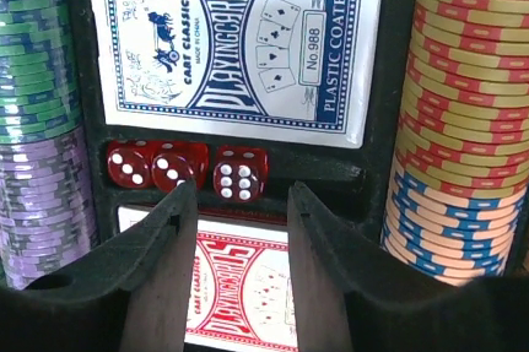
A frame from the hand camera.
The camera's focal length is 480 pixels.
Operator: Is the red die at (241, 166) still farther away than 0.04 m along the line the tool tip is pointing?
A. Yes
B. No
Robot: B.
